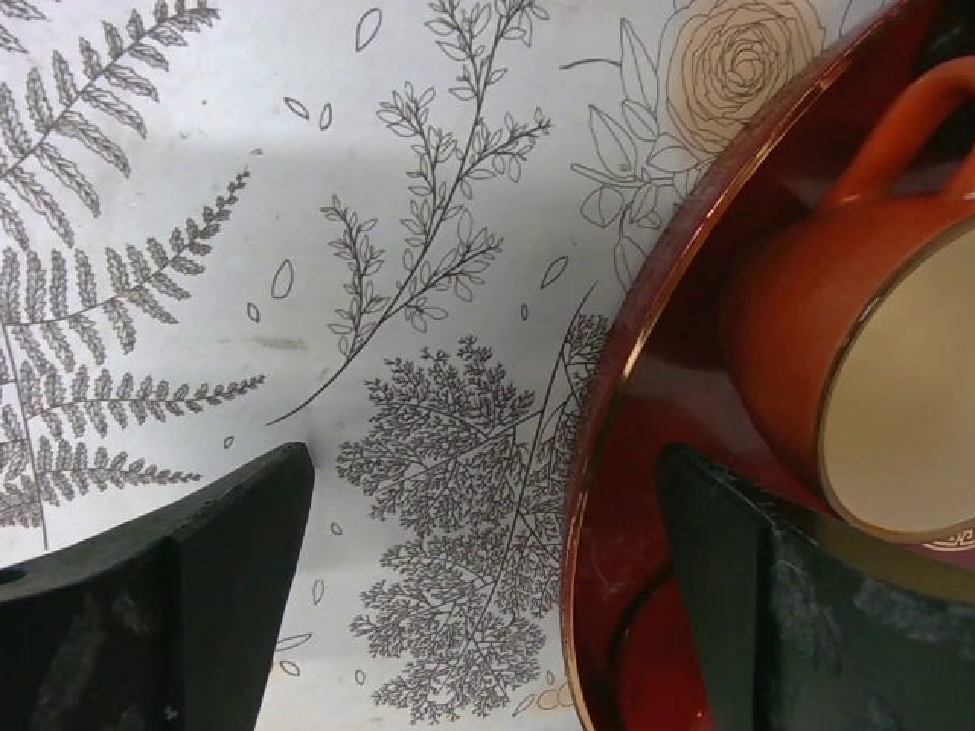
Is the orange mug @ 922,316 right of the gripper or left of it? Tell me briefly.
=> That's right.
